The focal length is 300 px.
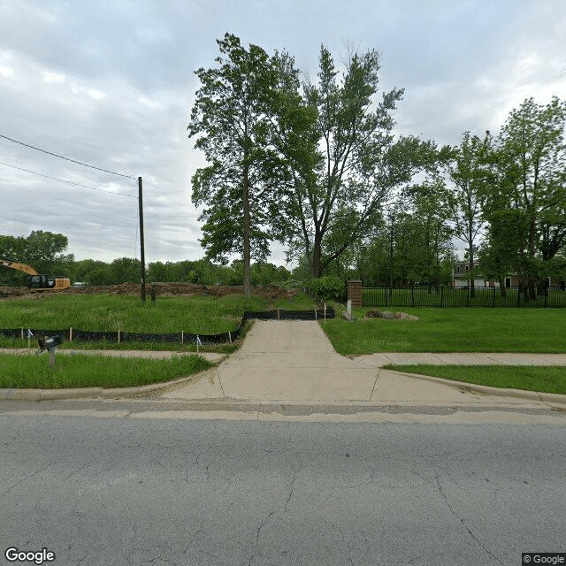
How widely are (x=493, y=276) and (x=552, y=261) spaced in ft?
12.8

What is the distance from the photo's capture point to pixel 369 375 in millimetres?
6480

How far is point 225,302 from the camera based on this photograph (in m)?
17.4

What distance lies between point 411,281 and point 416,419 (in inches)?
1732

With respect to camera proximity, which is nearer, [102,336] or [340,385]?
[340,385]

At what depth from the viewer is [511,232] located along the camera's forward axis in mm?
23219

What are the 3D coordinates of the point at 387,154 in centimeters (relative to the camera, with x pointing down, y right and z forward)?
(-967, 787, 2219)

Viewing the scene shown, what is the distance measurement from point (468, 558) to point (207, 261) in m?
19.4

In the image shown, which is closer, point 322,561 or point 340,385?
point 322,561

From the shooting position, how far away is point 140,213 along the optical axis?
15.7 meters

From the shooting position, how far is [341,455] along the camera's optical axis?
3473mm

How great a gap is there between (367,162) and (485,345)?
59.0ft

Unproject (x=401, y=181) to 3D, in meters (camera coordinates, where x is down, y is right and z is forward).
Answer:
(-7.77, 9.13, 22.66)

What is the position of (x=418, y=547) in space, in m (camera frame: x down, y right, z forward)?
(1.97, 1.01, 2.20)

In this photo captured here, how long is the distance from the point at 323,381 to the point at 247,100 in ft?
62.6

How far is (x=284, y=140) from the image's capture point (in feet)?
64.8

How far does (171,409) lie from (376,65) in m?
26.8

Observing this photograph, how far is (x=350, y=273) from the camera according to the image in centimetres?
5309

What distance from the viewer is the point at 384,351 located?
27.7ft

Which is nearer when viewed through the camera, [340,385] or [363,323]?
[340,385]

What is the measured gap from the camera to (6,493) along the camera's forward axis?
9.04 ft

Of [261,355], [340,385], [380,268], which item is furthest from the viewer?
[380,268]

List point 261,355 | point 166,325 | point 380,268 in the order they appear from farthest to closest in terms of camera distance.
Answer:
point 380,268 > point 166,325 > point 261,355
